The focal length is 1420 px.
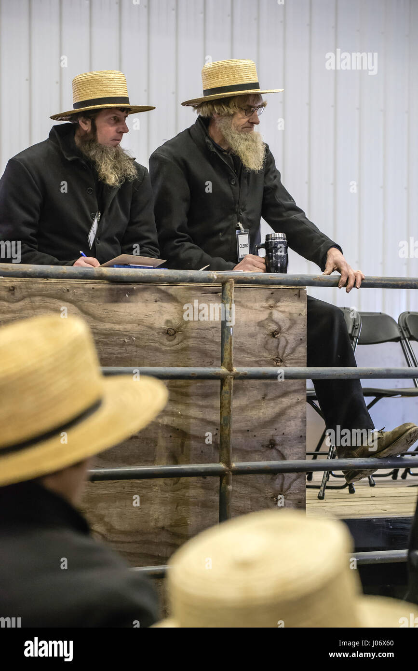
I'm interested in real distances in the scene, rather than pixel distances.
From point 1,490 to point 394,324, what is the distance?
8.03 m

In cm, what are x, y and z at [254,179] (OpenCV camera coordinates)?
(19, -67, 607)

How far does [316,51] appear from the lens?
1002cm

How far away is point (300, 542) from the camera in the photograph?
3.64 ft

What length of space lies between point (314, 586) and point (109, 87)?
4.92m

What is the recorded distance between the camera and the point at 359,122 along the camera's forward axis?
33.7ft

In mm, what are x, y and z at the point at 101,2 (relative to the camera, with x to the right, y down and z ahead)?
(-686, -2123, 9070)

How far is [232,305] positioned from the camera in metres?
3.91

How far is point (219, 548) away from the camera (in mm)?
1150

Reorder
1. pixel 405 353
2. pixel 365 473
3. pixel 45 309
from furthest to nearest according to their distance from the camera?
pixel 405 353 → pixel 365 473 → pixel 45 309

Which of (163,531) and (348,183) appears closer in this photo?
(163,531)

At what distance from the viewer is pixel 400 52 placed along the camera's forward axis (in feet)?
34.3

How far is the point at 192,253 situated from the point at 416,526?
3380mm

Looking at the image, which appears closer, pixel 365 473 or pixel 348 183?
pixel 365 473

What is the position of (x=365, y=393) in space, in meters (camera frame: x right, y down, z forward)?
(0.87, 0.32, 7.93)

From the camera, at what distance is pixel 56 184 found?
545 centimetres

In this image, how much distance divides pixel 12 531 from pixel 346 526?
4483 millimetres

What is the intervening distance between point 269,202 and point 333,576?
5.26 m

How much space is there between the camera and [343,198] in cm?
1017

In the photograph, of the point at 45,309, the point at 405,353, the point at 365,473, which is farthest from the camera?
the point at 405,353

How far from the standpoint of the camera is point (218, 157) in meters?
5.94

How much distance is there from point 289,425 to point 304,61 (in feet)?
19.6

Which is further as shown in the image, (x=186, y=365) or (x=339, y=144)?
(x=339, y=144)
